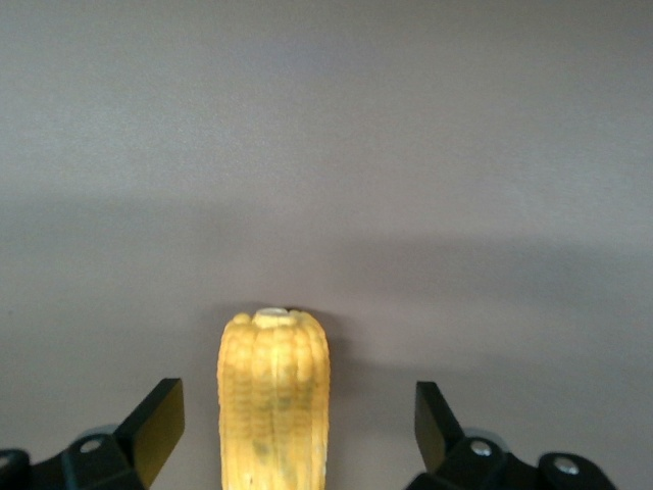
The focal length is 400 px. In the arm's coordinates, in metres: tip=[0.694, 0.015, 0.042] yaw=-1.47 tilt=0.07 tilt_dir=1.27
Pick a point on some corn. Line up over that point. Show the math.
Corn: at (272, 357)
Going straight down, the gripper lands at: (303, 390)
Error right in the image ≈ -0.012 m
Error up in the image ≈ 0.015 m
Image right, in the arm's axes = (cos(yaw), sin(yaw)) = (cos(-1.47), sin(-1.47)) = (0.101, -0.995)
Image up, in the arm's axes = (-sin(yaw), cos(yaw)) = (0.995, 0.101)
Move = error right × image right + error up × image up = -0.012 × (0.101, -0.995) + 0.015 × (0.995, 0.101) = (0.014, 0.013) m
Goal = tip + move = (0.694, 0.015) + (0.014, 0.013) = (0.708, 0.028) m
Distance to move = √(0.014² + 0.013²) = 0.019 m
Already lined up (within 0.02 m)? 0.019 < 0.02, so yes
